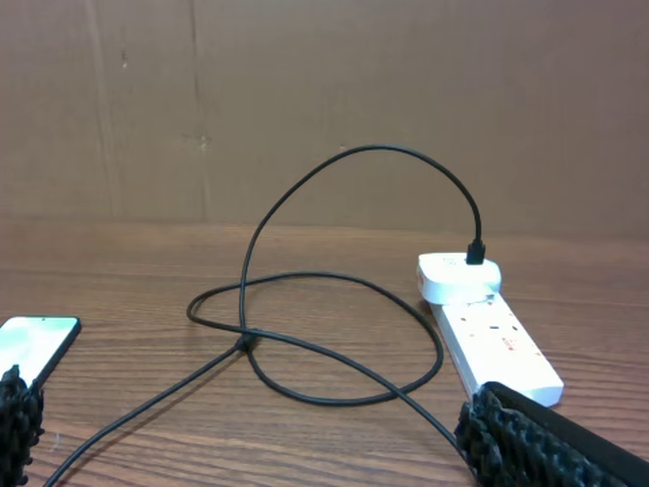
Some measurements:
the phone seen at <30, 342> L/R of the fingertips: left
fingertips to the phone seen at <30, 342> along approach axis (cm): 24.6
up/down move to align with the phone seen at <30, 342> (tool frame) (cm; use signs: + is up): -17.5
